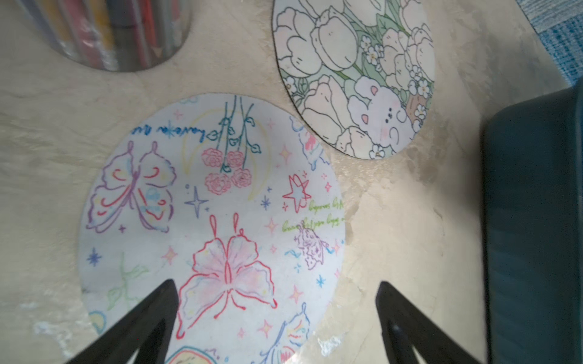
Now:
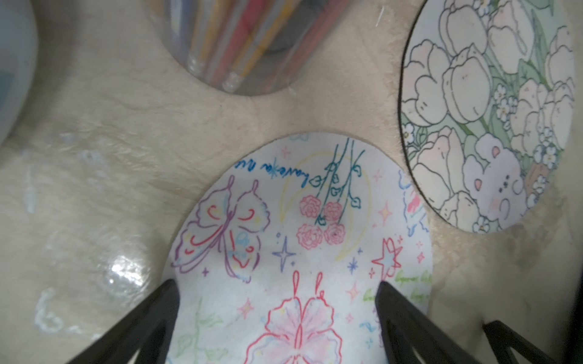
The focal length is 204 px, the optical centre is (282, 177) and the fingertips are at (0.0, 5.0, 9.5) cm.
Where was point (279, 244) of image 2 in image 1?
[189, 194]
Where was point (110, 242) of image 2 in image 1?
[21, 217]
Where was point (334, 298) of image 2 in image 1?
[254, 233]
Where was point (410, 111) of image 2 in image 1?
[287, 66]
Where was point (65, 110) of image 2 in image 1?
out of view
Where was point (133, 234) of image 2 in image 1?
[44, 207]
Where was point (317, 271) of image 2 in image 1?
[232, 212]
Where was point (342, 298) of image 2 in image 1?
[262, 233]
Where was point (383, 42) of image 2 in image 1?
[251, 14]
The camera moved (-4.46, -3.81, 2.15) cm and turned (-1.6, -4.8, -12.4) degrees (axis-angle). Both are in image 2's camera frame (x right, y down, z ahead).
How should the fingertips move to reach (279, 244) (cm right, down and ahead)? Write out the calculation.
In image 1: (189, 194)
Lens distortion: small
Without the rotation = (189, 194) rotated by (1.6, 4.8, 12.4) degrees = (208, 170)
Shift in y = 170 − 244 = -74 px
Pixels from centre = 170 − 177 = -7 px
Depth = (focal length × move down − pixels from centre × move ahead) / shift = (204 × (-3.81) − (-7) × 2.15) / (-74) = (-777.24 − (-15.05)) / (-74) = -762.19 / (-74) = 10.3 cm
Right of the camera ≈ -0.2 cm
Down from the camera ≈ 3.2 cm
Offset = (right, down, depth) − fingertips = (-0.2, 3.2, 10.3) − (0.0, 5.0, 9.5) = (-0.2, -1.8, 0.8) cm
Between the fingers? no
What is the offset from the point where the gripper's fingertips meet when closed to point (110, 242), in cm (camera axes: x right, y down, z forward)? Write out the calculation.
In image 1: (21, 217)
Lens distortion: small
Without the rotation = (21, 217) rotated by (1.6, 4.8, 12.4) degrees = (60, 158)
Shift in y = 158 − 242 = -84 px
Pixels from centre = 158 − 177 = -19 px
Depth = (focal length × move down − pixels from centre × move ahead) / shift = (204 × (-3.81) − (-19) × 2.15) / (-84) = (-777.24 − (-40.85)) / (-84) = -736.39 / (-84) = 8.8 cm
Right of the camera ≈ -7.4 cm
Down from the camera ≈ 2.6 cm
Offset = (right, down, depth) − fingertips = (-7.4, 2.6, 8.8) − (0.0, 5.0, 9.5) = (-7.4, -2.4, -0.7) cm
Between the fingers? no
